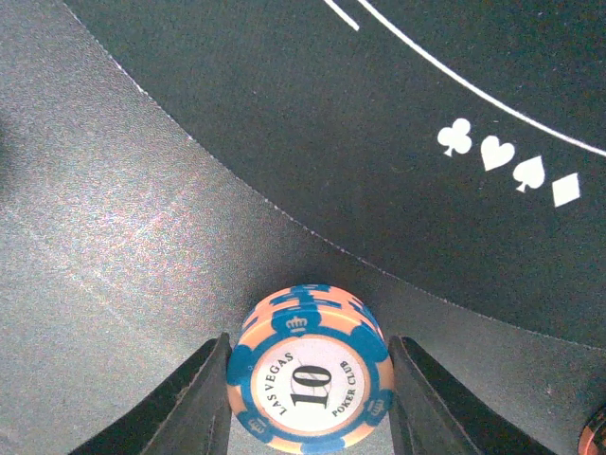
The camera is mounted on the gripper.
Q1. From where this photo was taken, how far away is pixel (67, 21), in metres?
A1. 0.090

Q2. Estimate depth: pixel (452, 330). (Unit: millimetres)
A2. 108

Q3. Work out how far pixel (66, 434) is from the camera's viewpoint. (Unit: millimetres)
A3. 121

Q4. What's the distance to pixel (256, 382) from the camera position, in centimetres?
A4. 7.9

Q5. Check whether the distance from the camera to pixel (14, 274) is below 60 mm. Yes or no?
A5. No

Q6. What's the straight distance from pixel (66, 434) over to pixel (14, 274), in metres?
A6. 0.057

